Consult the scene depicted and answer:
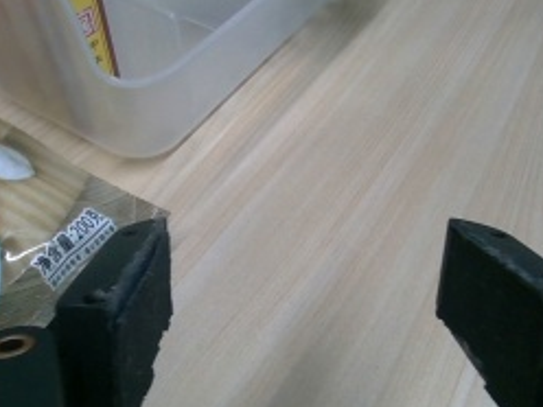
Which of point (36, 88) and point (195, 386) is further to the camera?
point (36, 88)

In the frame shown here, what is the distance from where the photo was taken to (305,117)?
9.58 inches

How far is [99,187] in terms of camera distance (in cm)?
19.2

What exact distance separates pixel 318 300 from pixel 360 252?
0.095ft

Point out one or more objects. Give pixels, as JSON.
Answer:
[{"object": "clear plastic container", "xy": [163, 60]}]

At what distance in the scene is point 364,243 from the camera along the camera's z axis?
7.76 inches

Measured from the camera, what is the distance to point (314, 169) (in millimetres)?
221

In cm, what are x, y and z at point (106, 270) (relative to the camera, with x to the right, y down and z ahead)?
(-2.8, 1.1, 7.9)

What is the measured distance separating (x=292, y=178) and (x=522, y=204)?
4.14 inches

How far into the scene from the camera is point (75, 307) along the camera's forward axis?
67 millimetres

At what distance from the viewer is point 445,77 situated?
27.2 cm

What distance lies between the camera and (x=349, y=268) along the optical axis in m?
0.190

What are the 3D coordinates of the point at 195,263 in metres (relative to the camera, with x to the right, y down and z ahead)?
(-0.030, 0.024, 0.186)

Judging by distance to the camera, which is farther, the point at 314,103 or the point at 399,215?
the point at 314,103

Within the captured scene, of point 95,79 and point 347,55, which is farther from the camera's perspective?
point 347,55

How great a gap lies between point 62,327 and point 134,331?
12 mm

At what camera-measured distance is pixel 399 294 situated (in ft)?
0.603

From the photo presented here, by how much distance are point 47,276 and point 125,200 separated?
4.4cm
